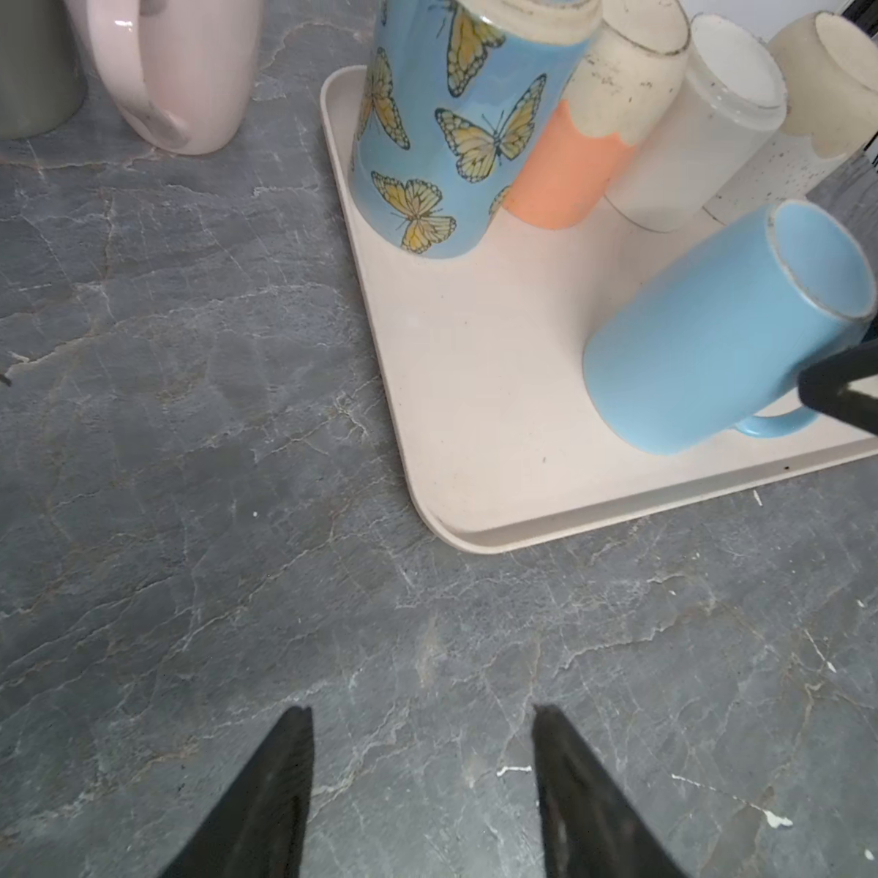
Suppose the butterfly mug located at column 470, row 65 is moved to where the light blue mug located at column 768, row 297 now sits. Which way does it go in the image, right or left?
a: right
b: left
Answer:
a: right
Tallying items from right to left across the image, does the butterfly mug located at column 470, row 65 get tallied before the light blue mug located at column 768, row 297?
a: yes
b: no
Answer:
b: no
